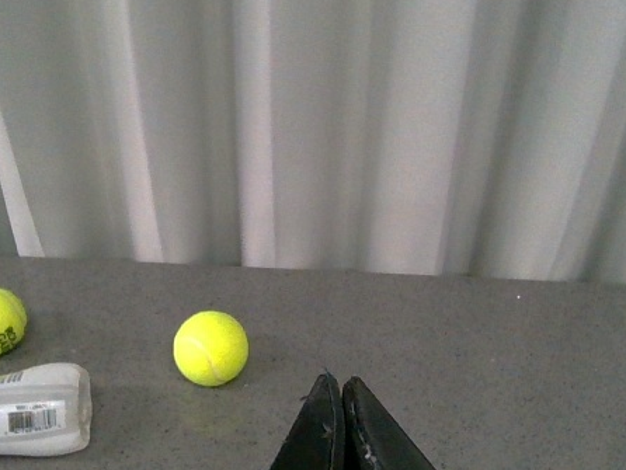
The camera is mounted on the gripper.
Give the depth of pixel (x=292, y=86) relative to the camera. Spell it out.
Sixty-one centimetres.
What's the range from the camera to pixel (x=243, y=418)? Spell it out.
Forty-seven centimetres.
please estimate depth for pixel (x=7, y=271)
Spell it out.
Sixty-seven centimetres.
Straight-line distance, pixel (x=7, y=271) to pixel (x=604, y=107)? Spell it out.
Seventy-one centimetres.
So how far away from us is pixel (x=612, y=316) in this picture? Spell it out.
Sixty-four centimetres.
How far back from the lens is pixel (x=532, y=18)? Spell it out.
Sixty centimetres.
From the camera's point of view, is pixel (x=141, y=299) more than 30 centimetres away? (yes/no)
Yes.
